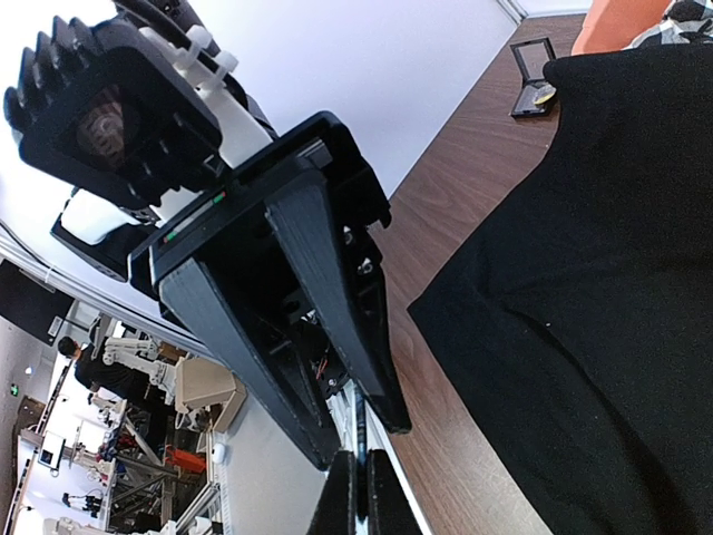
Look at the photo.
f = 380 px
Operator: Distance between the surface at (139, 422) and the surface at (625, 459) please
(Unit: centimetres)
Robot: 400.2 centimetres
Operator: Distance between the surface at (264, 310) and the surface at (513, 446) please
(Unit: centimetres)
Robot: 28.6 centimetres
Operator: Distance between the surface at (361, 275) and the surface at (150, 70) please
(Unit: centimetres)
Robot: 10.4 centimetres
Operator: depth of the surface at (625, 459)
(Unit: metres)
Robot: 0.213 metres
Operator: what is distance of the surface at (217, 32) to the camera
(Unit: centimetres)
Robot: 53.5 centimetres
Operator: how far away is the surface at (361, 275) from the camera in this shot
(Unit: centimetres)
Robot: 14.6 centimetres
